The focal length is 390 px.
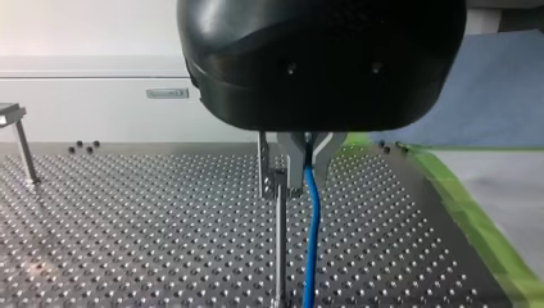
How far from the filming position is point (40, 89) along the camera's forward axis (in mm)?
1094

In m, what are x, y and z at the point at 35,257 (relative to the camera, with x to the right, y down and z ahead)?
(-0.240, 0.091, 0.389)

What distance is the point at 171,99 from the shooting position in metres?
1.123

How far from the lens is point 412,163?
61.0 centimetres

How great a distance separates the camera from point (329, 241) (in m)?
0.415

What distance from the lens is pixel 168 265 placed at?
38.1 cm

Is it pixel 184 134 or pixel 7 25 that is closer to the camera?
pixel 184 134

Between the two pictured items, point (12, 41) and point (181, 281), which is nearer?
point (181, 281)

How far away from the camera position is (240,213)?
1.533ft

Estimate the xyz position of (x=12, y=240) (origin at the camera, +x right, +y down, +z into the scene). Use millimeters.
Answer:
(-281, 79, 415)

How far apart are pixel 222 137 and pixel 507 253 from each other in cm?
89.1

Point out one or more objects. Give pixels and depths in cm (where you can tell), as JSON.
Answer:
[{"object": "blue cable", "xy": [311, 236]}, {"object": "post", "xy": [279, 250], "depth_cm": 30.9}]

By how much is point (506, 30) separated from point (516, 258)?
1.069m

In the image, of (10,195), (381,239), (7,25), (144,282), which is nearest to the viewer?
(144,282)

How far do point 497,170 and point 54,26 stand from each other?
4.409ft

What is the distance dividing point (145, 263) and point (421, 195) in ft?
1.145

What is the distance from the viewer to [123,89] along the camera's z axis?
3.623 feet

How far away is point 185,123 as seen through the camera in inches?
45.37
